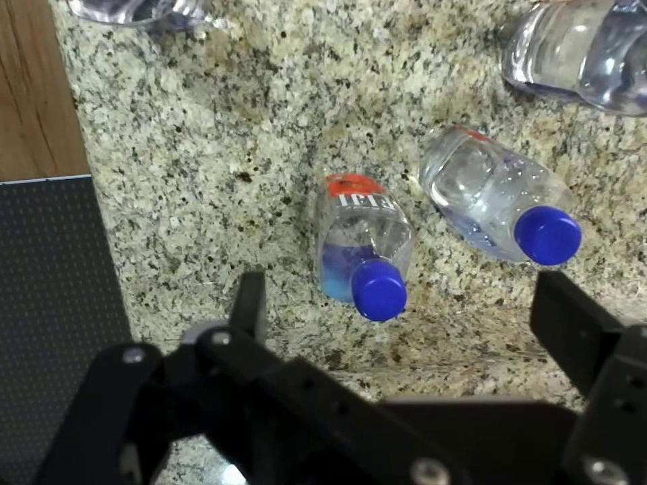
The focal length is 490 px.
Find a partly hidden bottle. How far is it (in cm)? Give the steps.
Pixel: (365, 234)
Edge pixels: (316, 246), (411, 248)
Apparent span = sqrt((411 - 316)**2 + (248 - 246)**2) = 95 px
Physical span ~ 6.2 cm
Distance = focal length * physical span / apparent span = 490 * 6.2 / 95 = 32.0 cm
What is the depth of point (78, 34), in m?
0.386
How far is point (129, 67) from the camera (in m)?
0.396
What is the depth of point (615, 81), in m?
0.274
